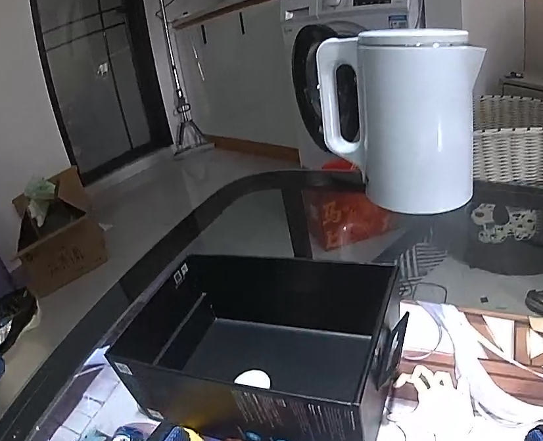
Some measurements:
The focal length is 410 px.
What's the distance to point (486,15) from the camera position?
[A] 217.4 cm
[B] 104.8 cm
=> [B] 104.8 cm
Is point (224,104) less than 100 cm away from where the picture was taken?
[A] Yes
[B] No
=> [B] No
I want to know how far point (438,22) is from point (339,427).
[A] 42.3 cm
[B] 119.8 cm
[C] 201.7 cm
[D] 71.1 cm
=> [B] 119.8 cm
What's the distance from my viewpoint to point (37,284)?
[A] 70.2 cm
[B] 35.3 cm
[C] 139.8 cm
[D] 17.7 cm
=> [C] 139.8 cm
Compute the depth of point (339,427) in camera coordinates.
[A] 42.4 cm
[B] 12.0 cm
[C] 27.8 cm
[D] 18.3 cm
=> [D] 18.3 cm
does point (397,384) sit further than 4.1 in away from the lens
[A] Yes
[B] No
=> [A] Yes
